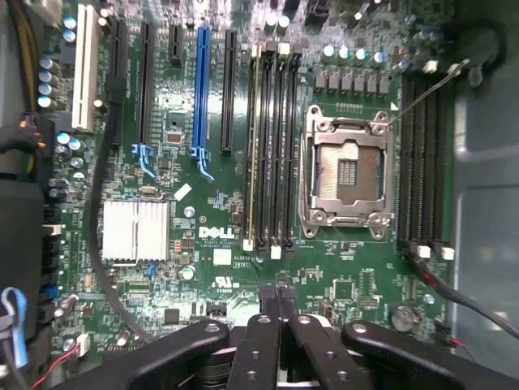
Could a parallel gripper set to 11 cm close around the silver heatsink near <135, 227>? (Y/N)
Y
